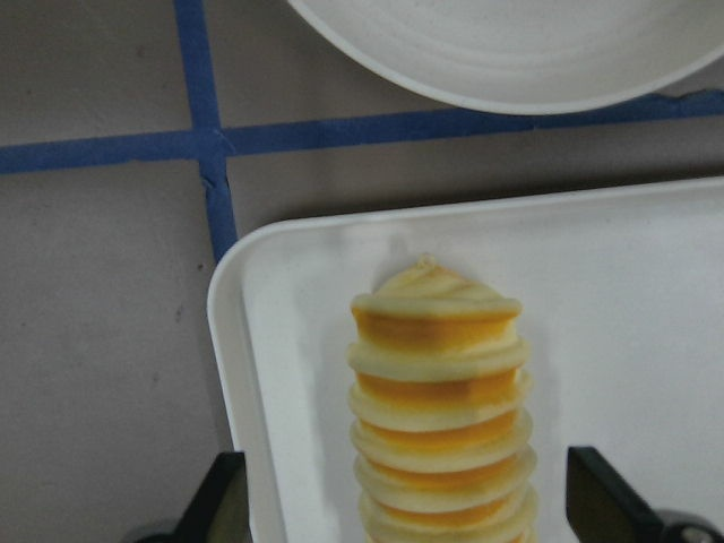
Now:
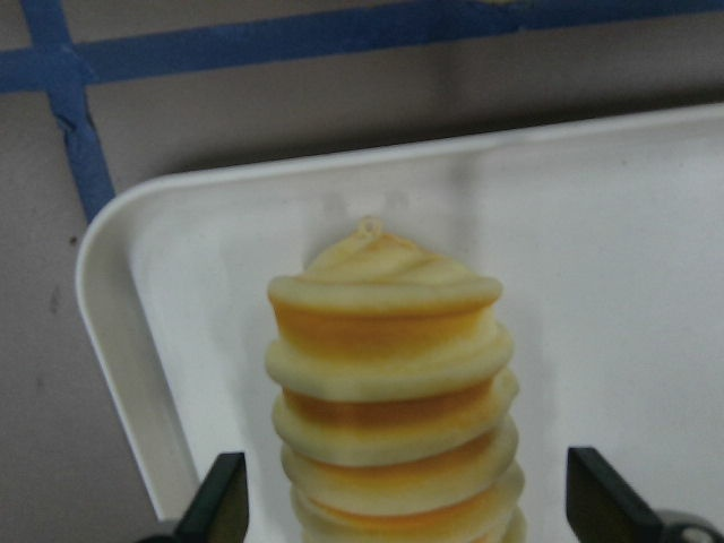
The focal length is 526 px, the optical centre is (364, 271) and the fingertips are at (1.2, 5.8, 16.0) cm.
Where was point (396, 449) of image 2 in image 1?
[445, 418]
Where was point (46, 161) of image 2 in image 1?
[190, 209]
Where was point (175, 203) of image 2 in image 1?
[284, 241]
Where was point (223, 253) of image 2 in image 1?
[312, 280]
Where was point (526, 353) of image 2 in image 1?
[538, 359]
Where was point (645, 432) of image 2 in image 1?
[631, 429]
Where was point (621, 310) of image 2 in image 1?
[609, 329]
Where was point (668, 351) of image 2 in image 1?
[646, 363]
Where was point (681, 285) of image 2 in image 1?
[653, 312]
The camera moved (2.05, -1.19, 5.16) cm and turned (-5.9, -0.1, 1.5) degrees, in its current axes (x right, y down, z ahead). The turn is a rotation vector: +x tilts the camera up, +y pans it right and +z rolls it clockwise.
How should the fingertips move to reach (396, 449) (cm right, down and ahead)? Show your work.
Same point in image 1: (445, 418)
Lens distortion: small
Corrected for the turn = (445, 418) rotated by (5.9, 0.1, -1.5) degrees = (447, 359)
Shift in y = 359 - 449 = -90 px
Pixels from centre = 359 - 271 = 88 px
Depth = (focal length * move down - pixels from centre * move ahead) / shift = (526 * (-1.19) - 88 * 5.16) / (-90) = (-625.94 - 454.08) / (-90) = -1080.02 / (-90) = 12.0 cm
Right of the camera = (x - centre x) * depth / focal length = (396 - 364) * 12.0 / 526 = 0.7 cm
Down from the camera = (y - centre y) * depth / focal length = (449 - 271) * 12.0 / 526 = 4.1 cm
From the fingertips = (right, down, depth) - fingertips = (0.7, 4.1, 12.0) - (1.2, 5.8, 16.0) = (-0.5, -1.7, -4.0) cm
Would the fingertips close on that exact spot? no
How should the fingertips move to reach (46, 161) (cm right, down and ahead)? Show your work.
Same point in image 1: (190, 209)
Lens distortion: small
Corrected for the turn = (190, 209) rotated by (5.9, 0.1, -1.5) degrees = (186, 158)
Shift in x = 186 - 46 = 140 px
Pixels from centre = 186 - 364 = -178 px
Depth = (focal length * move right - pixels from centre * move ahead) / shift = (526 * 2.05 - (-178) * 5.16) / 140 = (1078.3 - (-918.48)) / 140 = 1996.78 / 140 = 14.3 cm
Right of the camera = (x - centre x) * depth / focal length = (46 - 364) * 14.3 / 526 = -8.6 cm
Down from the camera = (y - centre y) * depth / focal length = (161 - 271) * 14.3 / 526 = -3.0 cm
From the fingertips = (right, down, depth) - fingertips = (-8.6, -3.0, 14.3) - (1.2, 5.8, 16.0) = (-9.8, -8.8, -1.7) cm
Would the fingertips close on that exact spot? no
